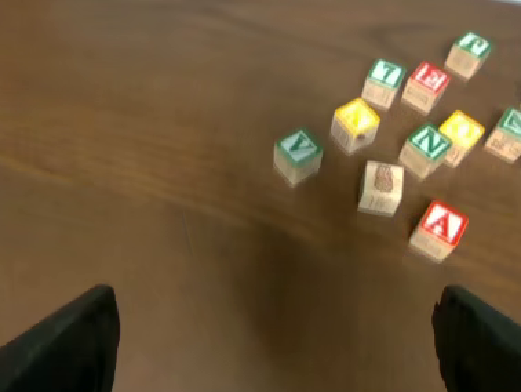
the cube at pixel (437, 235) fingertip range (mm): 268
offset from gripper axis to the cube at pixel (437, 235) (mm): 123 right; 129 down
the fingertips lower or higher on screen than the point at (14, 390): higher
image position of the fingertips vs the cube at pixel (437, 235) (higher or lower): lower
